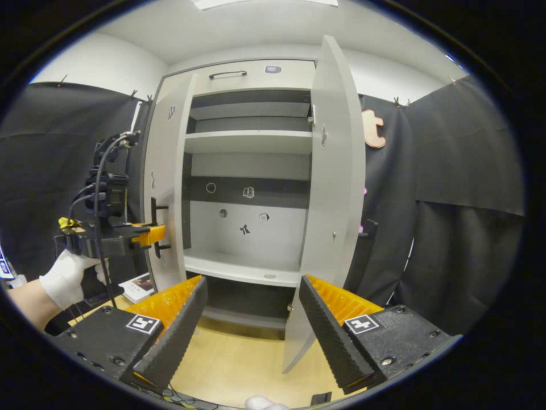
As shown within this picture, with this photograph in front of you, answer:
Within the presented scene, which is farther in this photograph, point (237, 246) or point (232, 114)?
point (237, 246)

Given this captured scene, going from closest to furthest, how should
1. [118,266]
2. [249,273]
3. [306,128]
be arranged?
[249,273]
[306,128]
[118,266]

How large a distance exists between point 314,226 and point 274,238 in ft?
1.42

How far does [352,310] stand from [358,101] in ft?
0.67

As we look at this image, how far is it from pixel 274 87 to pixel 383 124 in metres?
0.88

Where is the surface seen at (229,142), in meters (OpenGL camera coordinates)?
(-0.122, 0.207, -0.491)

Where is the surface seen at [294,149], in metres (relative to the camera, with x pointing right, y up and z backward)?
(0.075, 0.206, -0.571)

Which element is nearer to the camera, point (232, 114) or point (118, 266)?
point (232, 114)

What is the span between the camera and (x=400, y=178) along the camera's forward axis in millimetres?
903

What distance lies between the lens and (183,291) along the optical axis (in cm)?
11.2

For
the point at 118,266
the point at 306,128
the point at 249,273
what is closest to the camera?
the point at 249,273

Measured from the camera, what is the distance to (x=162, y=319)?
6.9cm

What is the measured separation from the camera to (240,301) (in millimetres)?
606

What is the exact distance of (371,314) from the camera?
72 millimetres

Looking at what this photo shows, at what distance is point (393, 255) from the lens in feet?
3.08

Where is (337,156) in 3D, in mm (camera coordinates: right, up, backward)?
(82, 69, -212)

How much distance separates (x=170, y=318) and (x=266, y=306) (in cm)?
64.2

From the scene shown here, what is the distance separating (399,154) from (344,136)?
1049 mm

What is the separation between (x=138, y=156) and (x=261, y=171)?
0.80m

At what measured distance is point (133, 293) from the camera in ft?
1.68

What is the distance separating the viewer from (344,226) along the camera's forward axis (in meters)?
0.17

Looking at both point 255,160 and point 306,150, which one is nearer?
point 306,150

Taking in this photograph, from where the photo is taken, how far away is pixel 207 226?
768 millimetres
